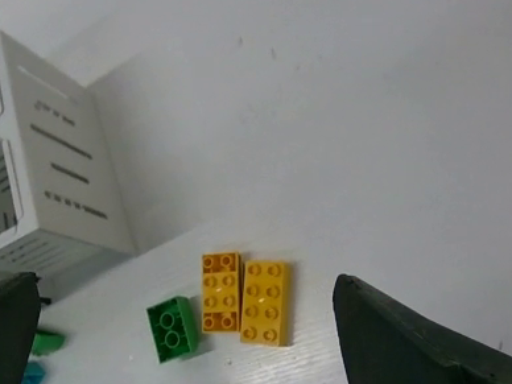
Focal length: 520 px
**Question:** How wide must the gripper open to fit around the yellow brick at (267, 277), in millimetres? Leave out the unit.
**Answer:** 33

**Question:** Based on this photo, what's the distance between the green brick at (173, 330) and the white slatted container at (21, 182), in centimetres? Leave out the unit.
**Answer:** 16

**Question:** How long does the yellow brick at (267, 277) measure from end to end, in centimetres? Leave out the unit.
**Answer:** 6

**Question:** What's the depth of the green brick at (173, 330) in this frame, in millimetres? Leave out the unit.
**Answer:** 420

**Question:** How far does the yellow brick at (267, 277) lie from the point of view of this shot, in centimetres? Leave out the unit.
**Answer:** 40

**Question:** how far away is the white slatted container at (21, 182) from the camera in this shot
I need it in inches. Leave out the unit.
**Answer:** 15

